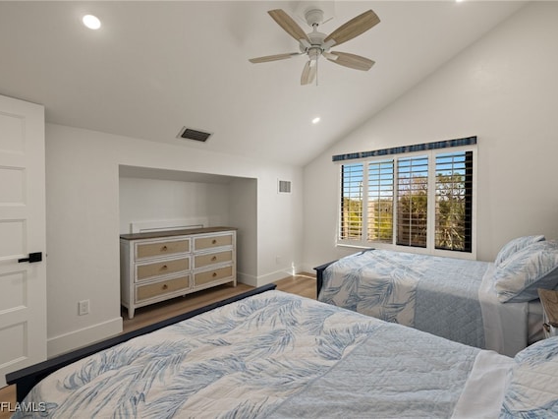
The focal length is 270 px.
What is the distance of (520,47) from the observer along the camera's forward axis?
9.39ft

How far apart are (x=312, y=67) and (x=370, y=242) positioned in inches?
109

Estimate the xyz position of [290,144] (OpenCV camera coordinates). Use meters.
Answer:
(0.18, -0.98, 3.98)

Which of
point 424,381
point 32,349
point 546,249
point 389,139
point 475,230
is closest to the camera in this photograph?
point 424,381

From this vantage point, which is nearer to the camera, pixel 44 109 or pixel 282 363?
pixel 282 363

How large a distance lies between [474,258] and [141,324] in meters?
3.94

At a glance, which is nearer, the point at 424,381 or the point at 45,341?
the point at 424,381

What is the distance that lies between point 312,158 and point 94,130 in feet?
10.2

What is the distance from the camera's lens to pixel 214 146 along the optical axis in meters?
3.46

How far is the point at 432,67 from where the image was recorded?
3.36 meters

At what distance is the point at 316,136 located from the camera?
403 cm

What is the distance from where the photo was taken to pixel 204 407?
852 millimetres

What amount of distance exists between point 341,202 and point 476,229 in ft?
6.26

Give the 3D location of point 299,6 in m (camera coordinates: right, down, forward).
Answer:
(0.16, -1.58, 2.08)

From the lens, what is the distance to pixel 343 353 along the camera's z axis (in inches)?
45.7

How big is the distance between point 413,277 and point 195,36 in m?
2.69

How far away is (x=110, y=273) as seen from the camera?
2793 millimetres

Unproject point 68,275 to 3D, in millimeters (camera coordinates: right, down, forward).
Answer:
(-1901, 601, 2527)

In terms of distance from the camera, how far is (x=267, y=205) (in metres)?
4.25

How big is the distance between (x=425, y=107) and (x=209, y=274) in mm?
3745

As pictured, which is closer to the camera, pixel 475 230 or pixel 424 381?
pixel 424 381

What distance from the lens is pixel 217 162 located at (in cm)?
363

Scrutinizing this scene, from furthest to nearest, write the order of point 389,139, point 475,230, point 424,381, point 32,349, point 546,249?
1. point 389,139
2. point 475,230
3. point 32,349
4. point 546,249
5. point 424,381
